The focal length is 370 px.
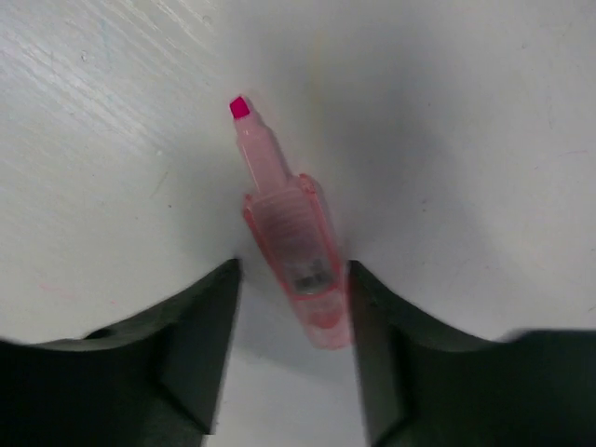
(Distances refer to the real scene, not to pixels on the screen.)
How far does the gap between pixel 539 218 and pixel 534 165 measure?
1.00 inches

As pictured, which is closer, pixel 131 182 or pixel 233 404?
pixel 131 182

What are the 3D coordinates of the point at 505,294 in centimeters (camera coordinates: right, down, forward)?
(9.2, 3.4, 16.8)

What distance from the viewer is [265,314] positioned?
0.163 metres

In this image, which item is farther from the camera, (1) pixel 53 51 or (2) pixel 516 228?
(2) pixel 516 228

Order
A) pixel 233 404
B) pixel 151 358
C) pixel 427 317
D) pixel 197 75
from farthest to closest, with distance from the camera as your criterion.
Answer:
pixel 233 404 → pixel 197 75 → pixel 427 317 → pixel 151 358

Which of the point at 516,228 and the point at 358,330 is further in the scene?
the point at 516,228

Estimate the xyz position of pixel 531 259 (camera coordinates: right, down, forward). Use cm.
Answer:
(9.8, 1.7, 15.8)

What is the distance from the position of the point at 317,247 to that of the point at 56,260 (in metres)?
0.102

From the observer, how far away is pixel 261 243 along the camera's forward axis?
13.6cm

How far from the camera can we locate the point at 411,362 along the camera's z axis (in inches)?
2.19

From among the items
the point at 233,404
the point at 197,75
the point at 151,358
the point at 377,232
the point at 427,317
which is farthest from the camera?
the point at 233,404

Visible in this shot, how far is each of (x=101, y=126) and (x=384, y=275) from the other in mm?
120

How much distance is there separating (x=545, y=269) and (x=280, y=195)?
12.5 centimetres

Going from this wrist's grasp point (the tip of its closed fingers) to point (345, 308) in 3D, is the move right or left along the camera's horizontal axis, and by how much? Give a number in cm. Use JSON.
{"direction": "right", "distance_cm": 2.2}

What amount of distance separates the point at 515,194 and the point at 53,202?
0.560ft

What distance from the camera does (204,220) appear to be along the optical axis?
0.136 m

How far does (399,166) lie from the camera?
130mm

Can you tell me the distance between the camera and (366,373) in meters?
0.100

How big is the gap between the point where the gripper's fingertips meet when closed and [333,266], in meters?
0.019

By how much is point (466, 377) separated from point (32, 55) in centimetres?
13.3

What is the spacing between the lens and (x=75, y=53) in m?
0.105

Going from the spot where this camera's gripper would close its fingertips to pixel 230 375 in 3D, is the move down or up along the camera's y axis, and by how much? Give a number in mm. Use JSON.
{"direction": "down", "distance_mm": 59}

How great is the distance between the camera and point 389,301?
98 mm

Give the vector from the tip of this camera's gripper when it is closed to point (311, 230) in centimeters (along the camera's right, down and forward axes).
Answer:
(0.8, -1.6, -2.1)

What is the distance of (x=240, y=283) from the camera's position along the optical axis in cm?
14.6

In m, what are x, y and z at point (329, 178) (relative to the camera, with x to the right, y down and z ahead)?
(0.008, -0.015, 0.131)
